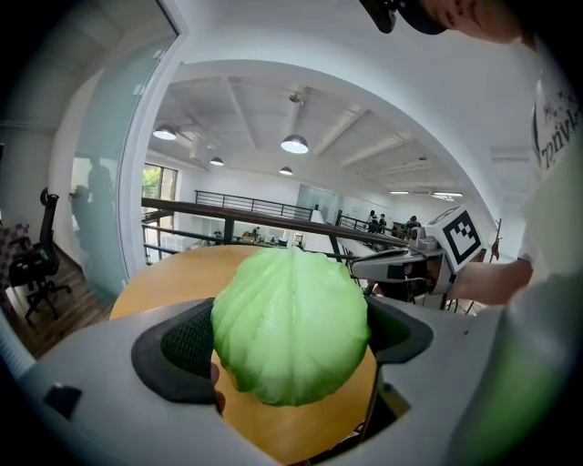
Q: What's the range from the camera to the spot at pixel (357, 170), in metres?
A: 6.44 metres
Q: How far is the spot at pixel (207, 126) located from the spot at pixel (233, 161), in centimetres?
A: 231 centimetres
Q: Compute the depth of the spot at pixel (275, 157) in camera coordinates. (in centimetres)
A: 635 centimetres
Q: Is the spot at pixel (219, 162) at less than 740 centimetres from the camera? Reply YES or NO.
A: YES
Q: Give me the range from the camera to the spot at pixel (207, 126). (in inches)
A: 160 inches
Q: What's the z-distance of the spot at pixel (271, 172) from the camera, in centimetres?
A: 655 centimetres
